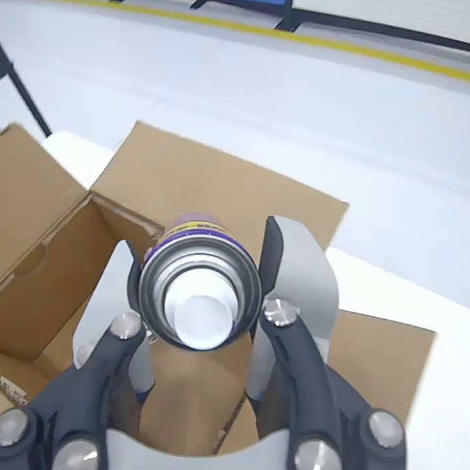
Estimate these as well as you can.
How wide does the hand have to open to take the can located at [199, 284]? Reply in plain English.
0.038 meters
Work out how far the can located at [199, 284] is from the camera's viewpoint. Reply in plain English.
0.091 meters.
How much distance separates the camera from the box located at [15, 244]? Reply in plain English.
I'd say 0.372 meters.
